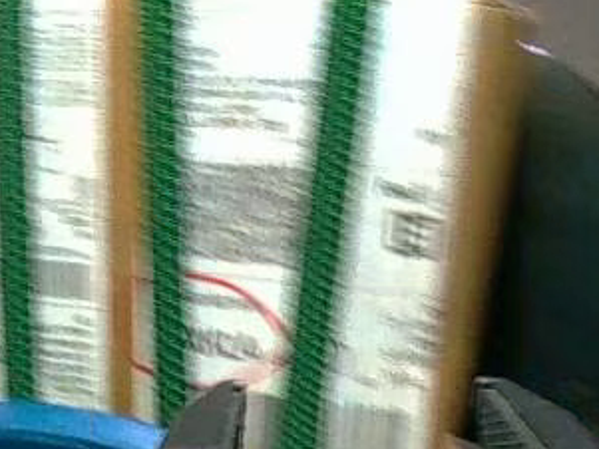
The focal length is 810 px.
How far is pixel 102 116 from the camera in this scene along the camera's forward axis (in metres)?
0.261

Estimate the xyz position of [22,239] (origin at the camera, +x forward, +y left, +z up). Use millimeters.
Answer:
(274, 95, -5)

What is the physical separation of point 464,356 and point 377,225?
0.168ft

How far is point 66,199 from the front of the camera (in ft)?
0.878

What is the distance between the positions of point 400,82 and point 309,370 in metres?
0.093

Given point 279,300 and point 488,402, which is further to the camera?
point 279,300

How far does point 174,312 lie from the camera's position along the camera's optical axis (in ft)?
0.860

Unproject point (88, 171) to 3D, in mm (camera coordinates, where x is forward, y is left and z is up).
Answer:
(264, 69, 17)

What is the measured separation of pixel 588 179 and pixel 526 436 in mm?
272

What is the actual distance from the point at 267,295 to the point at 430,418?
64mm

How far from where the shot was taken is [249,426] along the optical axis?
261 millimetres

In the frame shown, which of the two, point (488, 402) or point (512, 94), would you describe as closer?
point (488, 402)

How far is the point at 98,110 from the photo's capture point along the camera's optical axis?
26.1cm

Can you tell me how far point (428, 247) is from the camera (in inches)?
9.42

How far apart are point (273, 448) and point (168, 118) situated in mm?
112

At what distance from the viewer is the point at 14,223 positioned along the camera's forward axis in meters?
0.274

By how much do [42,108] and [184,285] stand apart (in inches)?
2.95

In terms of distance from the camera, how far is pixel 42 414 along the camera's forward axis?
0.243 meters

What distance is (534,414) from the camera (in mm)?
93

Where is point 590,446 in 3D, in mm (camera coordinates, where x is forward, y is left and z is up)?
(86, -32, -24)
